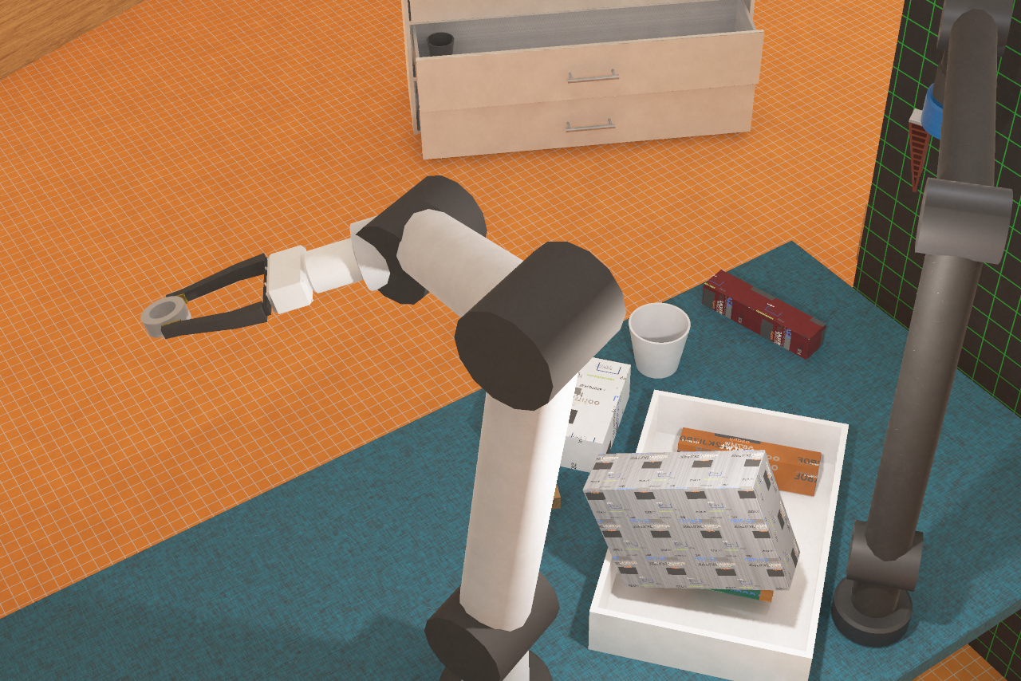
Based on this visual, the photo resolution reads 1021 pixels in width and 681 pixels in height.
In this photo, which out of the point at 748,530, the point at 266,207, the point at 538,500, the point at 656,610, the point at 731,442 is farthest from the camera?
the point at 266,207

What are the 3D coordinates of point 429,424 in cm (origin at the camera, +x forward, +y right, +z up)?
(209.1, -11.3, -11.7)

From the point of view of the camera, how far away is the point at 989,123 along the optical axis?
1.551 meters

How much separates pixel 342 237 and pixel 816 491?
6.092ft

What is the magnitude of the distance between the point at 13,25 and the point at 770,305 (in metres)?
2.687

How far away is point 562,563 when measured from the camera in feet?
6.261

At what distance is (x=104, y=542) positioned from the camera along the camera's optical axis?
2921mm

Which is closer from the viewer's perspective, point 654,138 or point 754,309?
point 754,309

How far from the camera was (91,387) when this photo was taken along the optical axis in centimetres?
323.6

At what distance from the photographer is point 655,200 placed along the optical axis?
3676 mm

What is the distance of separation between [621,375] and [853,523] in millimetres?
366

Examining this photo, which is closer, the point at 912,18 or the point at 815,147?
the point at 912,18

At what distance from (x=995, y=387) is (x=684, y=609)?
79.9 cm

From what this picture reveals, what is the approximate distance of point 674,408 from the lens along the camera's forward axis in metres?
2.029

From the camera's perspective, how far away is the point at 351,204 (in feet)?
12.099

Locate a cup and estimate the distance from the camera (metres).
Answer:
(658, 338), 2.178 metres

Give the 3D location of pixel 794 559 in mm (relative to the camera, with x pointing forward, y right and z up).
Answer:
(1745, 330, -255)

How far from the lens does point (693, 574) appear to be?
5.792ft
